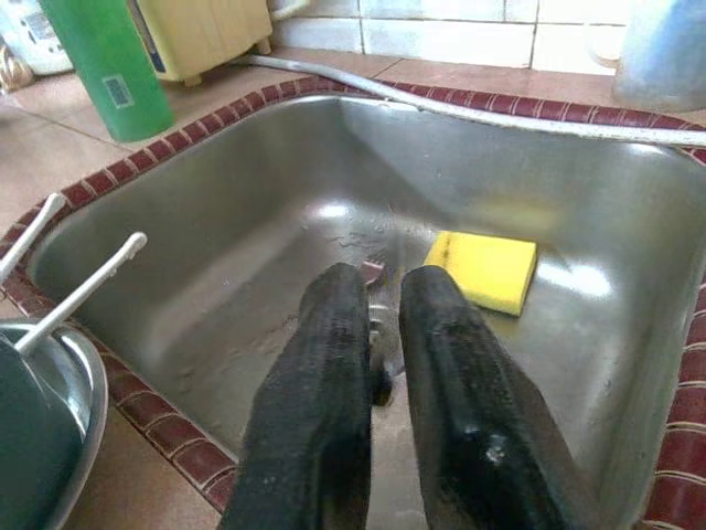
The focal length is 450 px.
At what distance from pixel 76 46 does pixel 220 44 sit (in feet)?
0.501

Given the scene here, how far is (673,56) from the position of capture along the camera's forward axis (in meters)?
0.279

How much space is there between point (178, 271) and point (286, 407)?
0.399 meters

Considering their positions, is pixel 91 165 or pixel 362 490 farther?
pixel 91 165

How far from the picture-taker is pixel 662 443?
0.150m

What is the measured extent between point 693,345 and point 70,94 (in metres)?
0.662

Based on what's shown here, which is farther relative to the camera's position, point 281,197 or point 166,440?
point 281,197

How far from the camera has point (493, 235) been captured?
42.0 cm

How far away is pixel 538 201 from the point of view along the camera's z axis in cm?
36.7

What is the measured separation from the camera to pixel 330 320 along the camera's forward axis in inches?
2.96

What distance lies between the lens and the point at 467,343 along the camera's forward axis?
0.068 meters

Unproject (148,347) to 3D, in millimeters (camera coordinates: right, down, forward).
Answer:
(-185, 80, 405)

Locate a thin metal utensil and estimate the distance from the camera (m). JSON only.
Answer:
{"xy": [375, 271], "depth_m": 0.456}

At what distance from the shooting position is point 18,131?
0.478 meters

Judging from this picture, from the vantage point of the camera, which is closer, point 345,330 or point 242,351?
point 345,330

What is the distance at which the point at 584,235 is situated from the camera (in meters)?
0.355

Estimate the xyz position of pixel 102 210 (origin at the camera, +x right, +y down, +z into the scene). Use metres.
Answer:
(-0.202, -0.040, 0.359)

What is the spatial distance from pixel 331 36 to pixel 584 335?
41.2cm

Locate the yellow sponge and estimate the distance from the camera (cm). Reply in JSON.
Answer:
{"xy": [482, 268], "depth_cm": 40.1}
